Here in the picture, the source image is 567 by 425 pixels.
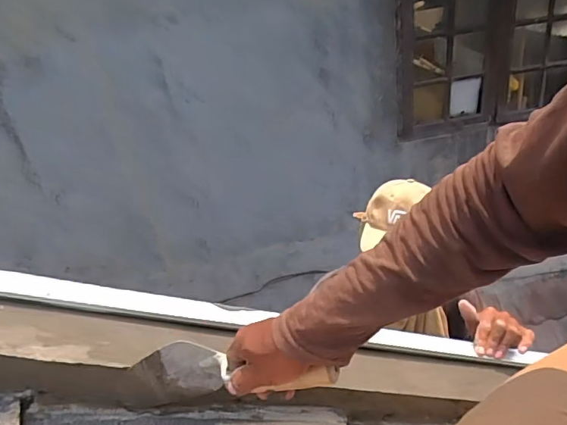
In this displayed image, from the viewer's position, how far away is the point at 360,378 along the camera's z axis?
2.103ft

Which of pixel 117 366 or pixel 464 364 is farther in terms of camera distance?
pixel 464 364

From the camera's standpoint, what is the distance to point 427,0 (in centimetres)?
250.6

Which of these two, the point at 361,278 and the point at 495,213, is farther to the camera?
the point at 361,278

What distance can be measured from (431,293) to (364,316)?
0.203 feet

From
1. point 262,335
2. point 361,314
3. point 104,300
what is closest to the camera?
point 361,314

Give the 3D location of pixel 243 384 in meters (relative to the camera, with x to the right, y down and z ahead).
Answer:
(-0.037, 0.167, 0.459)

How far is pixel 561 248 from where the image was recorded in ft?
1.146

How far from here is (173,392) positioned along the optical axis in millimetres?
577

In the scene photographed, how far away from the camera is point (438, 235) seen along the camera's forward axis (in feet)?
1.241

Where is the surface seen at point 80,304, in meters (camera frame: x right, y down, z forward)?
(-0.249, 0.115, 0.615)

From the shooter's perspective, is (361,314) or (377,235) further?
(377,235)

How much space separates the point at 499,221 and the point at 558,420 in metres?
0.178

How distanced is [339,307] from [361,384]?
277mm

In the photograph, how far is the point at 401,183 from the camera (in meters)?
1.013

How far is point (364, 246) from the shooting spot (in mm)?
1019

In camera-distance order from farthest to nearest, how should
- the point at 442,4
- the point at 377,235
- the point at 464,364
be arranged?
1. the point at 442,4
2. the point at 377,235
3. the point at 464,364

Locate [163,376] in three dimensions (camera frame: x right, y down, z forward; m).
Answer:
(-0.138, 0.193, 0.564)

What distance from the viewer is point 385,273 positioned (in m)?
0.393

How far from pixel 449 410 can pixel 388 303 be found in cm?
38.6

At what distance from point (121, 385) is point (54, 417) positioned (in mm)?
76

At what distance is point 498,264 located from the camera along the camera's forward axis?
14.67 inches

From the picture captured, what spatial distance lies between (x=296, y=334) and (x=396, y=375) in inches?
12.74
